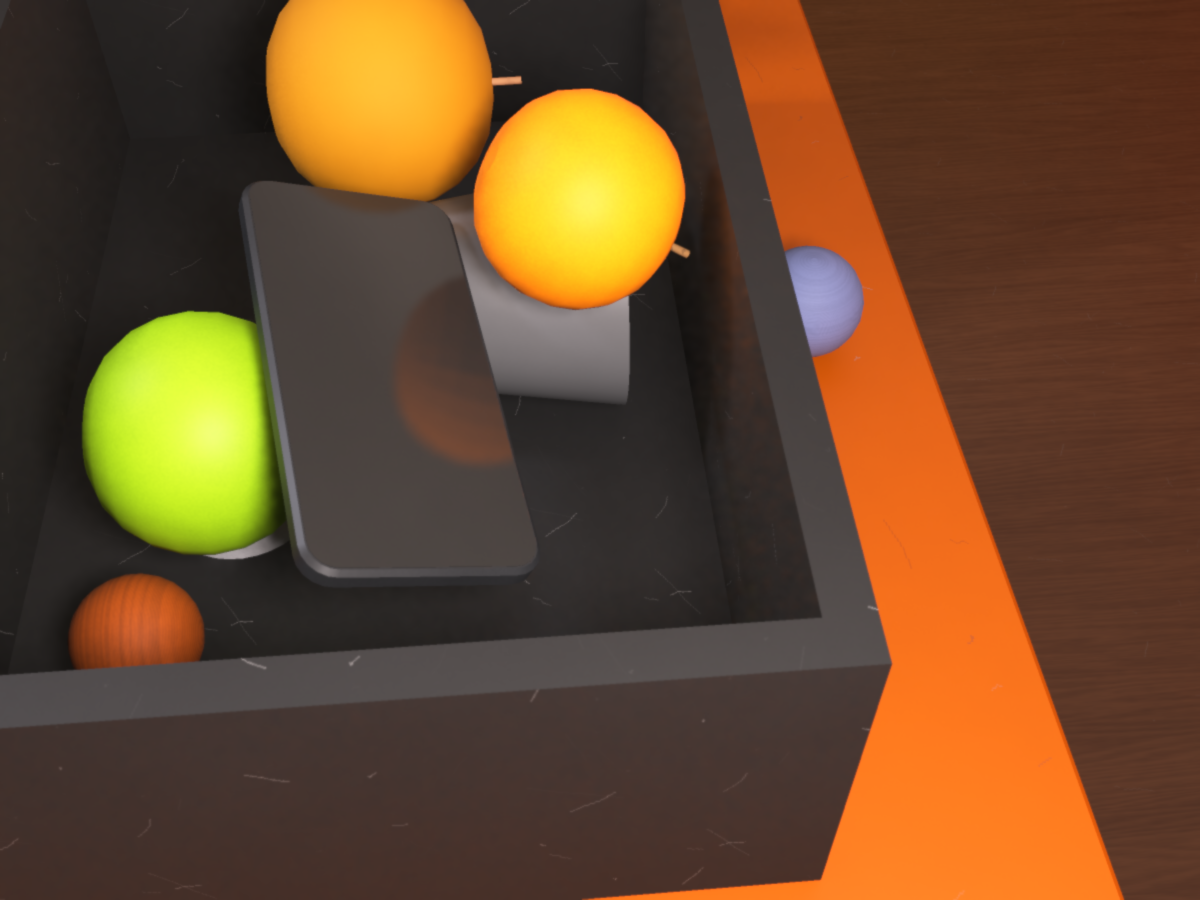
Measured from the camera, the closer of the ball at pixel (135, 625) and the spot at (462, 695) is the spot at (462, 695).
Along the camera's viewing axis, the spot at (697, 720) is 12.1 inches out.
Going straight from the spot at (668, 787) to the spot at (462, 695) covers 2.8 inches.
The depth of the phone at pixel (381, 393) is 15.2 inches.
